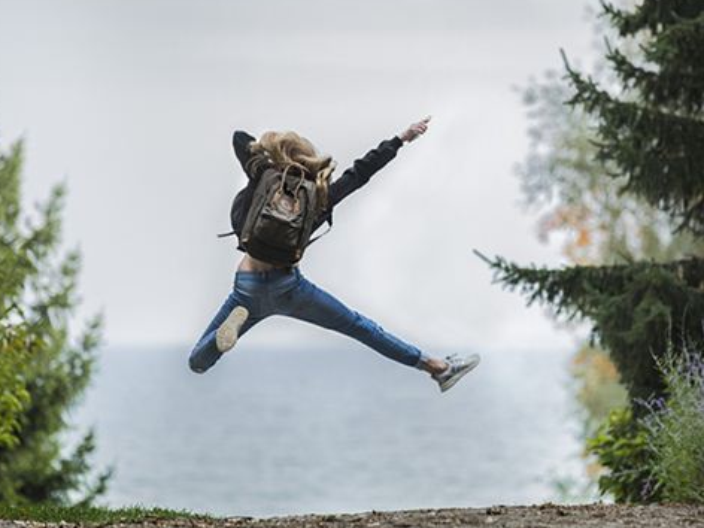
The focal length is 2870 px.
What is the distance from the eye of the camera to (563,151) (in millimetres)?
43988

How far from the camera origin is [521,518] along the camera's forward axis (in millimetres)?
15602

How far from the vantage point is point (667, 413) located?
849 inches

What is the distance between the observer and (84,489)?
37025mm

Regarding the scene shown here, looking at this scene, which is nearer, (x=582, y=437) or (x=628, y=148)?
(x=628, y=148)

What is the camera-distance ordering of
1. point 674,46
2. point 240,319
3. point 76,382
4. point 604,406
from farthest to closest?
point 604,406, point 76,382, point 674,46, point 240,319

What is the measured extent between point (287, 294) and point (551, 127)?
29.1 metres

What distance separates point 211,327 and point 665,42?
817 centimetres

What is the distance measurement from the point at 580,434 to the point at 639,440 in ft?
89.2

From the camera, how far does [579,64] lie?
42202mm

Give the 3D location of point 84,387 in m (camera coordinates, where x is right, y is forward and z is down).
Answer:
(-3.42, 36.61, 1.57)

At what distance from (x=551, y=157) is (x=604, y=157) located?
2024cm

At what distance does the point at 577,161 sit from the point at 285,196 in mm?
28407

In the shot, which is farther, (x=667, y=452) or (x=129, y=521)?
(x=667, y=452)

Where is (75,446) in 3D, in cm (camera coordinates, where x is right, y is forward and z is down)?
(-361, 3740, 238)

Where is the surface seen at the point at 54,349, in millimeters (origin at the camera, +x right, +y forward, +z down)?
(-3758, 36242, 1083)

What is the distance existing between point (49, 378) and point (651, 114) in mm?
14339

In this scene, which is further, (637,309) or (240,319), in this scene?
(637,309)

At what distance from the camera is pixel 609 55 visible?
23642 millimetres

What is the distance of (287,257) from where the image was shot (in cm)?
1537

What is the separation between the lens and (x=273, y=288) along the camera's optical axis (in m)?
15.5

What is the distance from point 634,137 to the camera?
23.9 metres

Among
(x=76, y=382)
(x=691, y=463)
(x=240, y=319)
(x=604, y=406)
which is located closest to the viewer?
(x=240, y=319)
